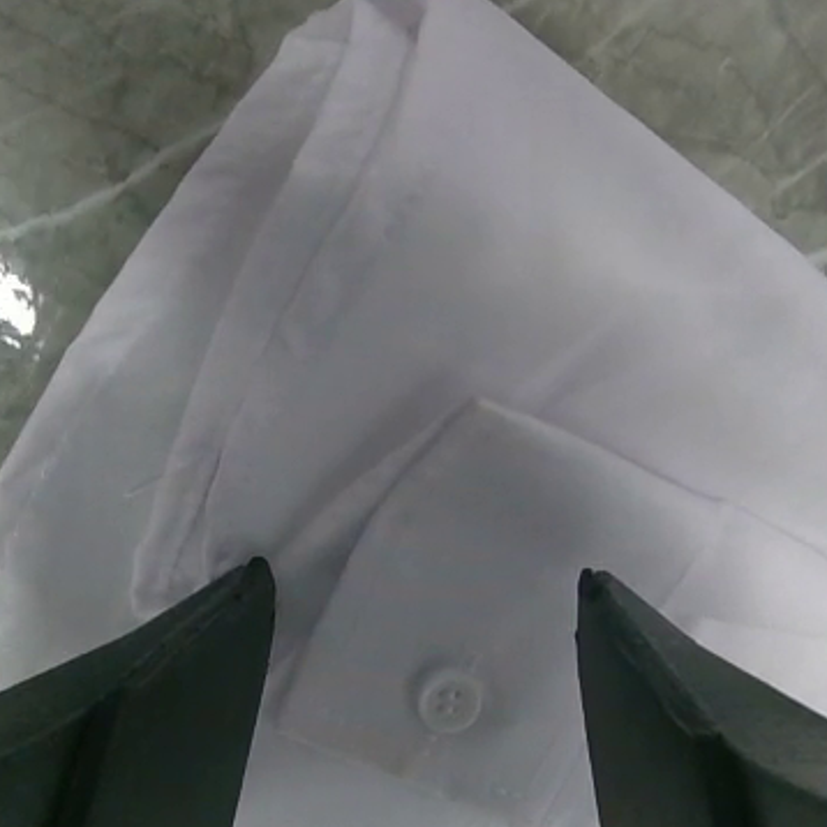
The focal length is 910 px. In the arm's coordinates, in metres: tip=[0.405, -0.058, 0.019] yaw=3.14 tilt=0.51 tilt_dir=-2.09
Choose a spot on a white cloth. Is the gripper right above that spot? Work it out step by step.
White cloth: pixel (442, 347)
Going straight down, the gripper lands at: (408, 565)
Error right in the picture: about 0.007 m
Error up in the picture: about 0.037 m
Picture right, in the arm's axes = (cos(yaw), sin(yaw)) = (cos(3.14), sin(3.14)) = (-1.000, 0.002)
Picture up, in the arm's axes = (-sin(yaw), cos(yaw)) = (-0.002, -1.000)
Move = error right * picture right + error up * picture up = 0.007 * (-1.000, 0.002) + 0.037 * (-0.002, -1.000) = (-0.007, -0.037) m
Target = tip + move = (0.405, -0.058) + (-0.007, -0.037) = (0.398, -0.095) m
Length of the move = sqrt((-0.007)^2 + (-0.037)^2) = 0.038 m
Lined up (within 0.02 m)? 0.038 >= 0.02, so no
